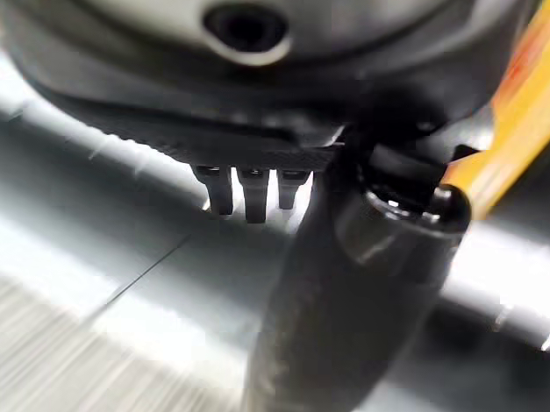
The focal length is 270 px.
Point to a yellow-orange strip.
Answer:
(521, 119)

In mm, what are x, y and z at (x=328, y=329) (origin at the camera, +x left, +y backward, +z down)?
(-14, -66, 31)

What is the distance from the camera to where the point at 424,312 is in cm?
6.0

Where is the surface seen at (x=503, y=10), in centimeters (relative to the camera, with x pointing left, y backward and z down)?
(-3.5, -4.0, -3.0)

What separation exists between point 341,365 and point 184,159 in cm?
7.0

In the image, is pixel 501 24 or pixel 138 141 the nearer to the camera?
pixel 501 24

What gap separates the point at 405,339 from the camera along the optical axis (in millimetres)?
62

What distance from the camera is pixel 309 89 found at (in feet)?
0.161

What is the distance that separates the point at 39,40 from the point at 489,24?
0.070 meters

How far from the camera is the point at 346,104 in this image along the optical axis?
2.03 inches

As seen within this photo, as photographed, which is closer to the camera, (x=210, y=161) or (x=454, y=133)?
(x=454, y=133)

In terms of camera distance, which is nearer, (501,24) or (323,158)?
(501,24)

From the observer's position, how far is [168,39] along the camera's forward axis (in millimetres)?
43

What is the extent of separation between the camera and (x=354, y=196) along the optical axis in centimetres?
5.6

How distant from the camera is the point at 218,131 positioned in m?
0.059

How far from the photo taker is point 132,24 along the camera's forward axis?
0.042m

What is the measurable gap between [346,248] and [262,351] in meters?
0.051

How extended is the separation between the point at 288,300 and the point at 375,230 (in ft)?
0.109
